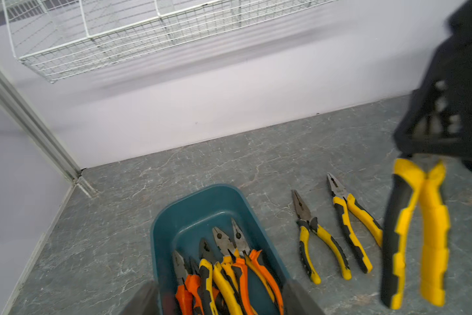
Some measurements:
1. What advance is still needed to bring the fingertips level with the dark teal storage box @ (185,222)? I need it in cm.
26.6 centimeters
2. In this image, is the yellow-and-black pliers @ (416,186) less than 30 centimeters from the tips of the fingers?
Yes
3. Could you work out how far sideways the hand has to go to line up with the dark teal storage box @ (185,222)? I need it in cm.
Left by 5.7 centimeters
